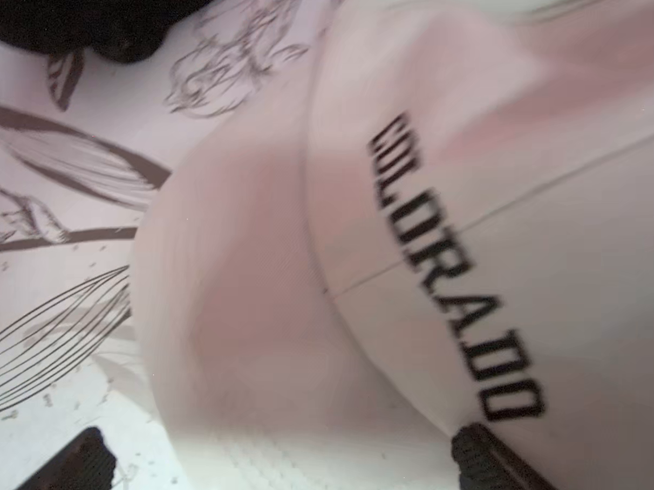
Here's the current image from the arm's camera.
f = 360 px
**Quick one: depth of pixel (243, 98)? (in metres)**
0.163 m.

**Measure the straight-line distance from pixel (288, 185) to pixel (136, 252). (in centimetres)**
7.1 cm.

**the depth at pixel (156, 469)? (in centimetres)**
14.6 cm.

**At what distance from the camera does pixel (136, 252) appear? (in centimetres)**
14.6 cm.

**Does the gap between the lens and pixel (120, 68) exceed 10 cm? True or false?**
True.

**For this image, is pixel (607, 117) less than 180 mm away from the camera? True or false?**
True.

